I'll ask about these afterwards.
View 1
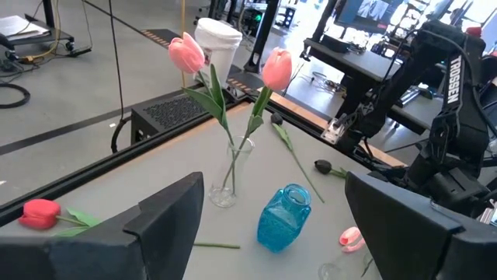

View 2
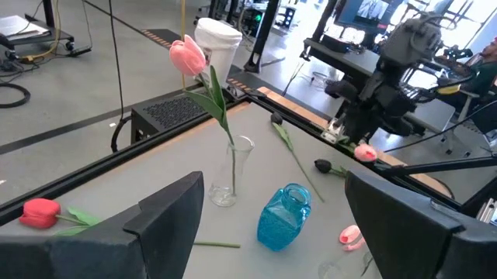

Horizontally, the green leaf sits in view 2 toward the left.
